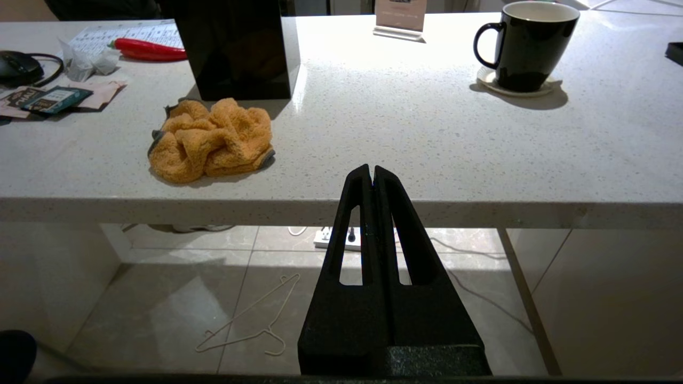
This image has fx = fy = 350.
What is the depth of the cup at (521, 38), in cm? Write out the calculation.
Real size ≈ 10.5 cm
Edge pixels: (489, 23), (560, 58)
Size in pixels = sqrt((560 - 489)^2 + (58 - 23)^2) = 79 px
Distance = focal length * real size / size in pixels = 350 * 10.5 / 79 = 46.5 cm
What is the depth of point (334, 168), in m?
0.376
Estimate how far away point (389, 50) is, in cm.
63.1
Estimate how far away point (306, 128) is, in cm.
43.9
